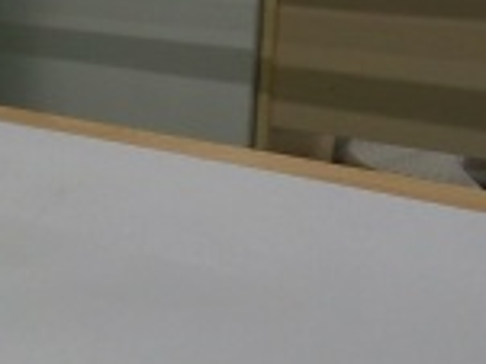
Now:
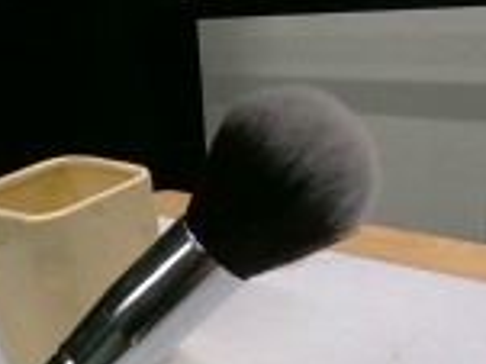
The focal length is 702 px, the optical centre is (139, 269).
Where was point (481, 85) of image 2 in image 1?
[239, 50]
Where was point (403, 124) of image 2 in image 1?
[175, 82]
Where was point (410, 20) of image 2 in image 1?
out of view
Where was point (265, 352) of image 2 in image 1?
out of view
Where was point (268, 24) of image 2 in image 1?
out of view
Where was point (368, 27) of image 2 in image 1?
out of view
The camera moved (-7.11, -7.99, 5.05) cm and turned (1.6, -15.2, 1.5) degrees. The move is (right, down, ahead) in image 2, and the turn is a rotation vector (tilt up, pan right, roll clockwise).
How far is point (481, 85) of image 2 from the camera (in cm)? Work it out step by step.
Match in image 1: (239, 50)
Lens distortion: small
With the camera's turn undone = (239, 50) rotated by (-1.6, 15.2, -1.5) degrees = (433, 50)
Disparity in x = 433 - 481 = -48 px
Pixels from centre = 433 - 139 = 294 px
Depth = (focal length · move right - pixels from centre · move ahead) / disparity = (702 · (-7.11) - 294 · 5.05) / (-48) = (-4991.22 - 1484.7) / (-48) = -6475.92 / (-48) = 134.9 cm
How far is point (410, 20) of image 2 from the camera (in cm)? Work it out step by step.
Match in image 1: out of view, so can't triangulate
Depth ≈ 138.4 cm
